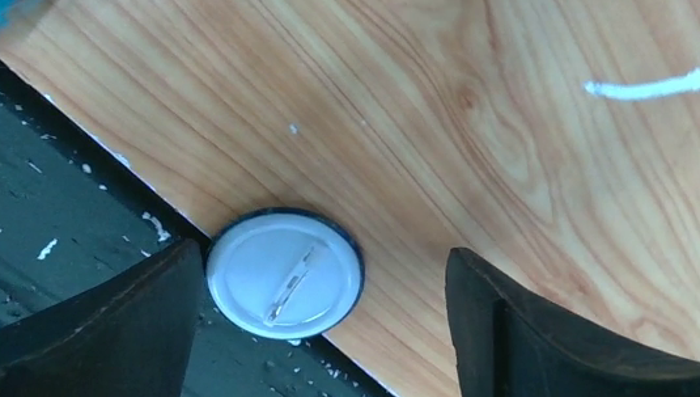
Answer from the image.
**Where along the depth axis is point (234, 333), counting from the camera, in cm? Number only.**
16.6

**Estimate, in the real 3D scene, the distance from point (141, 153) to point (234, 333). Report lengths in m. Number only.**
0.061

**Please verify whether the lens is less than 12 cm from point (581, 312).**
no

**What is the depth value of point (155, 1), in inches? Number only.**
4.7

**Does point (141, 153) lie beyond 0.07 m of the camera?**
yes

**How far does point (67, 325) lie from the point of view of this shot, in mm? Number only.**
89

